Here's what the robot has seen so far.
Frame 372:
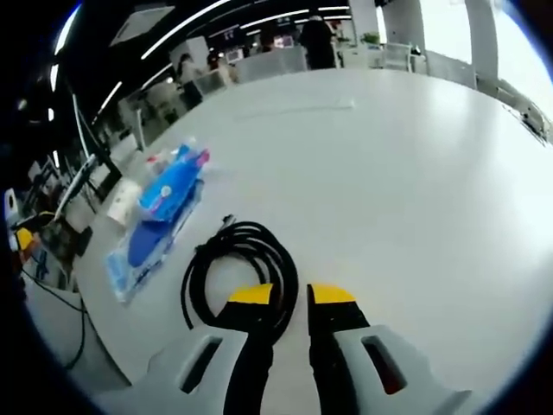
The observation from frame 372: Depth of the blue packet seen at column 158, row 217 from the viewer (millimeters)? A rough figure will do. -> Looks like 197 millimetres.
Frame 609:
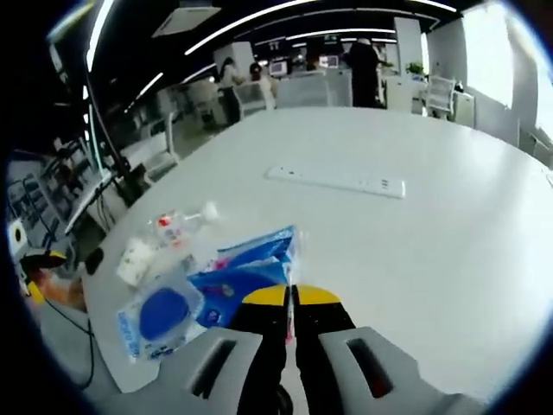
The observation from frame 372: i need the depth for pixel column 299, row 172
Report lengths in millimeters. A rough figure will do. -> The camera is 226 millimetres from pixel column 299, row 172.
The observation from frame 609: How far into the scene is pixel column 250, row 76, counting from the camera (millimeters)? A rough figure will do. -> Close to 2110 millimetres.
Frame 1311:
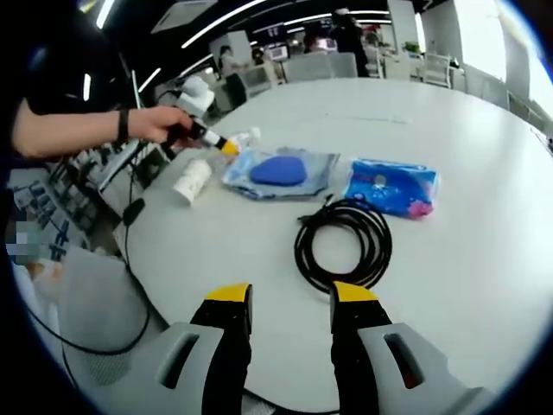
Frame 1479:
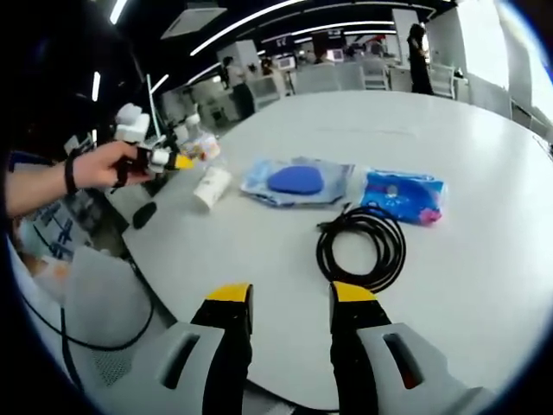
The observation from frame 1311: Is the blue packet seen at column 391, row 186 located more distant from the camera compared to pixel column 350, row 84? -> nope
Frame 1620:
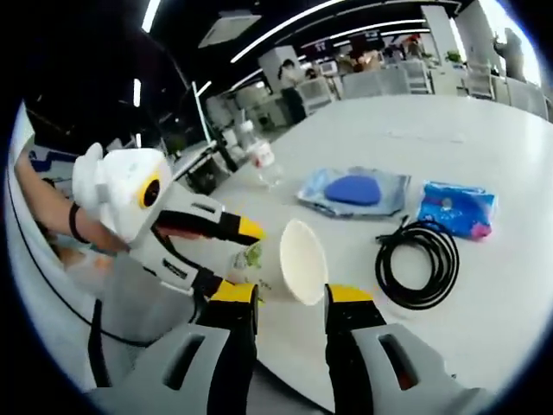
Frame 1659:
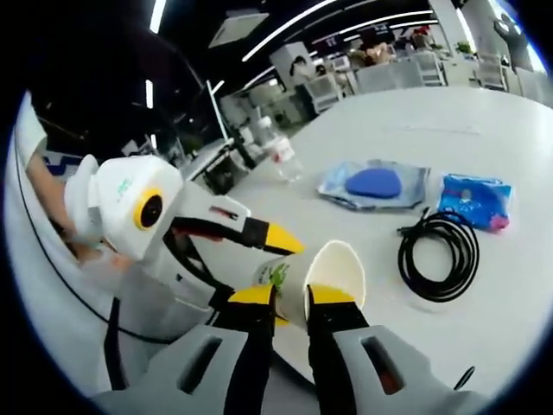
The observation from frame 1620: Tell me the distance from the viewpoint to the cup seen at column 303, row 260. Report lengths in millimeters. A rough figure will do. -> About 145 millimetres from the camera.
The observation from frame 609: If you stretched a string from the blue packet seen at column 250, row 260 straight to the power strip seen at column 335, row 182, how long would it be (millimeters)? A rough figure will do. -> They're about 246 millimetres apart.
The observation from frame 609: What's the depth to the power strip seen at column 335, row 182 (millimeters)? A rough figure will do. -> Close to 340 millimetres.
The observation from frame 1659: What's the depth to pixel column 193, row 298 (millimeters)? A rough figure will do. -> Approximately 114 millimetres.
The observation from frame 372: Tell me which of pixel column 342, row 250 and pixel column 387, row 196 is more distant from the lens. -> That would be pixel column 387, row 196.
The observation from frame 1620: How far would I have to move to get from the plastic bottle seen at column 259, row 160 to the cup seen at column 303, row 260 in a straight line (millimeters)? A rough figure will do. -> The distance is about 320 millimetres.
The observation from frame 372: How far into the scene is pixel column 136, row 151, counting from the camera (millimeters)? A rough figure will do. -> I'd say 1327 millimetres.
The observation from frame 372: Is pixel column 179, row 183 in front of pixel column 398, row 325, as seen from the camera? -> nope
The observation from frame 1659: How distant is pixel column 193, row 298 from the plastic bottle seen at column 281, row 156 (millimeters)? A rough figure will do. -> approx 364 millimetres
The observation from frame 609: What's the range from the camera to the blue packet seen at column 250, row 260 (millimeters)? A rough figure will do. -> Around 148 millimetres.
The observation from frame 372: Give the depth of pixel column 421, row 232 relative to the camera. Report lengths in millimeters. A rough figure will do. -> That's 134 millimetres.
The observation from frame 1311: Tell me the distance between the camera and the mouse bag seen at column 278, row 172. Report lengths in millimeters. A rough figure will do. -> It's about 316 millimetres away.
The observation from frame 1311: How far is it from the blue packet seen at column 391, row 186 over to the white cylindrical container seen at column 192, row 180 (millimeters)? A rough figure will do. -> I get 338 millimetres.
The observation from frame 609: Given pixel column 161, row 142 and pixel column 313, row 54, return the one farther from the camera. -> That would be pixel column 313, row 54.
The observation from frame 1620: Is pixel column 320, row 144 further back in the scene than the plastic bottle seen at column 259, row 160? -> yep
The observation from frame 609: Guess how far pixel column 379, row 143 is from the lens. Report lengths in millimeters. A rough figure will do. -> Around 429 millimetres.
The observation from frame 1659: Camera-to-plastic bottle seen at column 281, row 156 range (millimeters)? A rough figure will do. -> Its depth is about 422 millimetres.
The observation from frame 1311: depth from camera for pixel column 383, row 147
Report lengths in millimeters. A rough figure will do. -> 306 millimetres, roughly.
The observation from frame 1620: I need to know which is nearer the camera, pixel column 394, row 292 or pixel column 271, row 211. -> Pixel column 394, row 292 is nearer the lens.
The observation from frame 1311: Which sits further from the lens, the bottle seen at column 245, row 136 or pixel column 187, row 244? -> The bottle seen at column 245, row 136.
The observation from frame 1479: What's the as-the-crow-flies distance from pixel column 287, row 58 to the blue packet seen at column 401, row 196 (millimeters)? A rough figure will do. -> My estimate is 3646 millimetres.
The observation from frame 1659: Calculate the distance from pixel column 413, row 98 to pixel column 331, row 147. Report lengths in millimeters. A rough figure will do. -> 492 millimetres
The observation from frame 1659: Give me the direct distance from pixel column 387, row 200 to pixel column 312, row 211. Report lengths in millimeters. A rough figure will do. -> Close to 142 millimetres.
